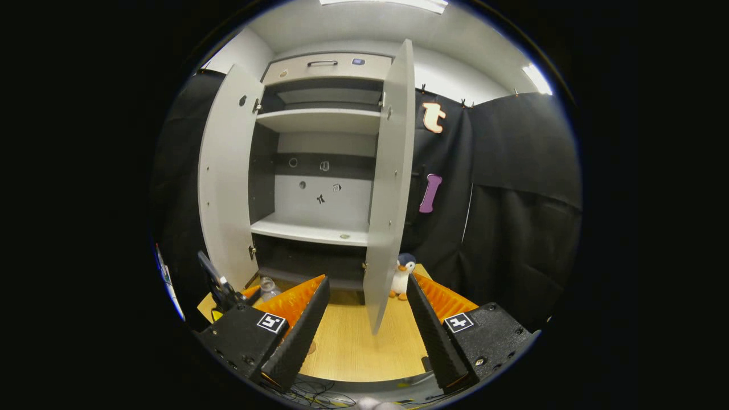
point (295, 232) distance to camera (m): 0.690
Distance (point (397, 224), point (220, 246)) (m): 0.575
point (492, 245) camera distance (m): 0.998
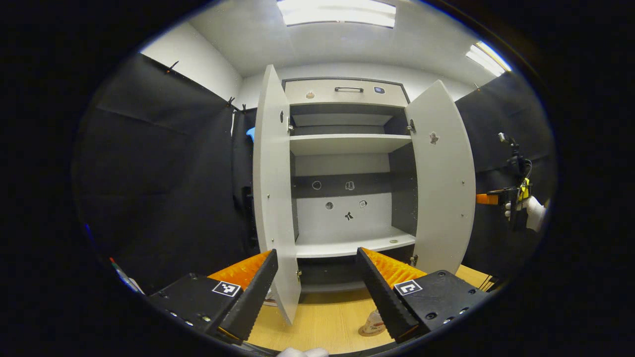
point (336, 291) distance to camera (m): 0.549
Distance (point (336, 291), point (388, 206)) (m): 0.530
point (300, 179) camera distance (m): 0.691
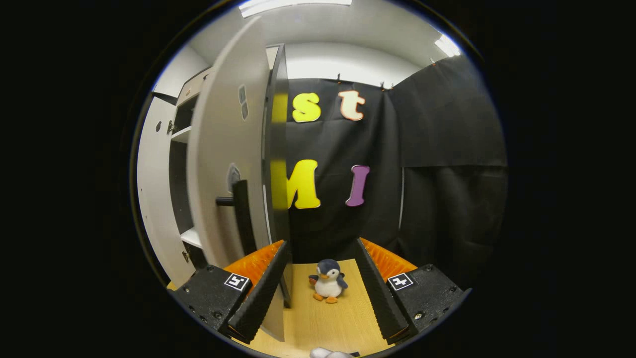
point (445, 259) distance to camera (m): 0.650
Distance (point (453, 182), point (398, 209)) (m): 0.497
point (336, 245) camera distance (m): 1.059
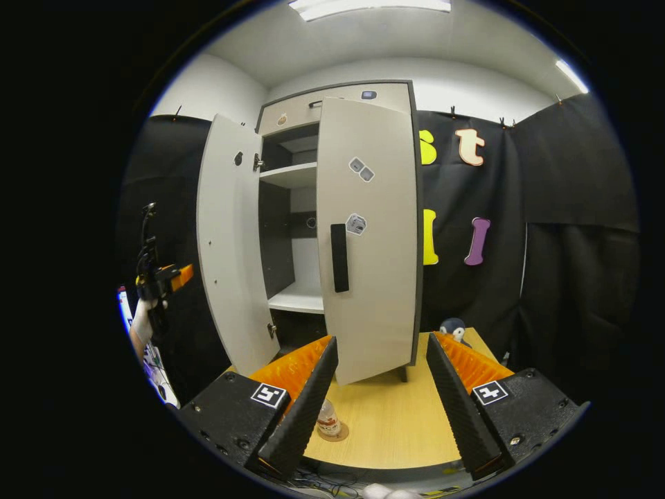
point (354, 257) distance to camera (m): 0.496
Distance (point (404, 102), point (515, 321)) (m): 1.457
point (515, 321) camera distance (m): 1.017
